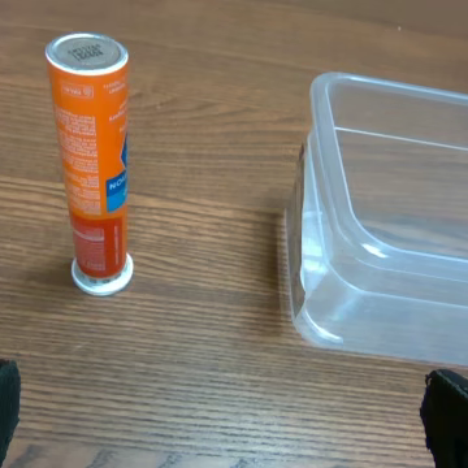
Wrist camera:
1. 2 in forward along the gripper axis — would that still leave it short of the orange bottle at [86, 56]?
Yes
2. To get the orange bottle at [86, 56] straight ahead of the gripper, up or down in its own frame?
Up
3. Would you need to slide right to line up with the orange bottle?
No
